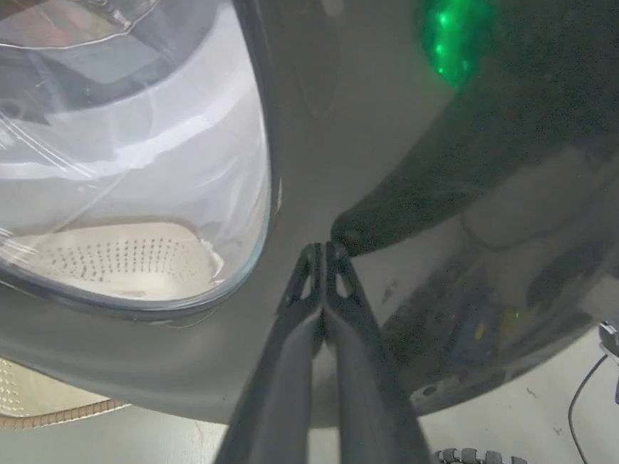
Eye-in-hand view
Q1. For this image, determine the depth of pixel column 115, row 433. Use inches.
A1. 18.9

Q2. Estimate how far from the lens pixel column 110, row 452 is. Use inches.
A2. 18.4

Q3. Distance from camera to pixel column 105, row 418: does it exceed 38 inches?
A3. No.

